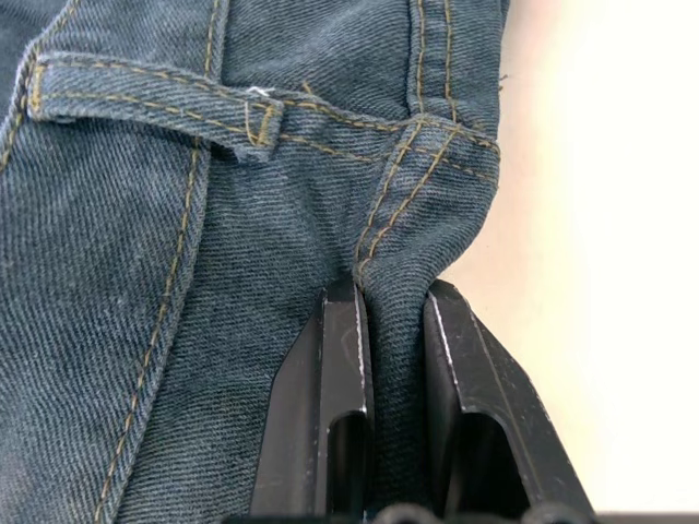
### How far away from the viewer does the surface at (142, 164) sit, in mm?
88

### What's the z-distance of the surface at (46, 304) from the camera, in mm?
79

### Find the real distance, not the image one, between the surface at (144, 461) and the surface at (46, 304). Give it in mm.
34

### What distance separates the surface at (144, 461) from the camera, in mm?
79

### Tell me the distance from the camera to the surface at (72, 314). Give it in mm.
80

